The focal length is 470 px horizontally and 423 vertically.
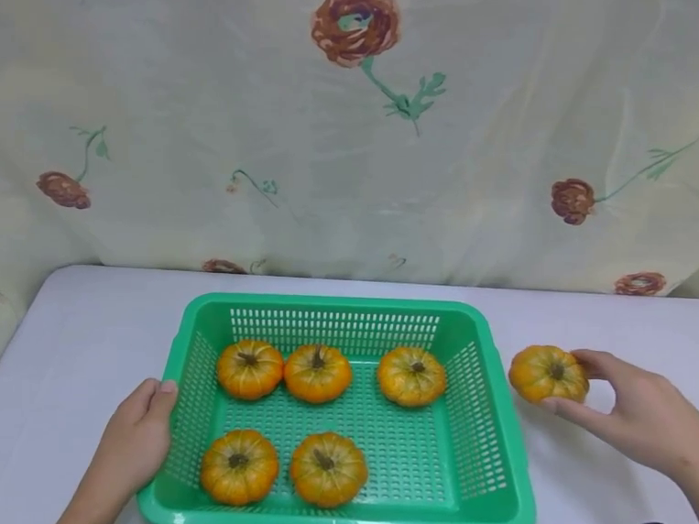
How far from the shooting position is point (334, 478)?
0.459m

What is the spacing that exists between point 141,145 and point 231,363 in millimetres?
287

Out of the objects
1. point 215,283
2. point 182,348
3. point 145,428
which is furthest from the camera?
point 215,283

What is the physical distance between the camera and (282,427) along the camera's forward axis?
21.12 inches

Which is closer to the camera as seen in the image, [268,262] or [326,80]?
[326,80]

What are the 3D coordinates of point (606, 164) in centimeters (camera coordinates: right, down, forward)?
(26.2, -11.0, 50.7)

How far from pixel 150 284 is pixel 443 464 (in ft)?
1.554

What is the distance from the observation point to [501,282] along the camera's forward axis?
2.359ft

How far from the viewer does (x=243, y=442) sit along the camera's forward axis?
0.469 metres

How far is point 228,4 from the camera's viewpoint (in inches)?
14.51

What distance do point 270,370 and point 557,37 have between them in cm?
46.0

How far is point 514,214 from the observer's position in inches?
23.62

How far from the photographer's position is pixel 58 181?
516mm

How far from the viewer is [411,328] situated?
61.1 centimetres

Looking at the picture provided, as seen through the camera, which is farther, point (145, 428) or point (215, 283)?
point (215, 283)

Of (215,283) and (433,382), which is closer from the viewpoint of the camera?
(433,382)

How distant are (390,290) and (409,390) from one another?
0.177 m

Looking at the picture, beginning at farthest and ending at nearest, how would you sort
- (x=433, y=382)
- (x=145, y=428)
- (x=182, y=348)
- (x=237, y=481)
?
1. (x=433, y=382)
2. (x=182, y=348)
3. (x=237, y=481)
4. (x=145, y=428)

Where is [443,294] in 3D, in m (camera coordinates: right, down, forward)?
(0.129, 0.050, 0.662)

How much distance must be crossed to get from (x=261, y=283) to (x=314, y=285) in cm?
8.2

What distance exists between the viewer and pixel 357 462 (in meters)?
0.477

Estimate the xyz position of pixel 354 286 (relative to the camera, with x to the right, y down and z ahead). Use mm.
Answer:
(7, 40, 673)

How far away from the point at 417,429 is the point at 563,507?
0.168m
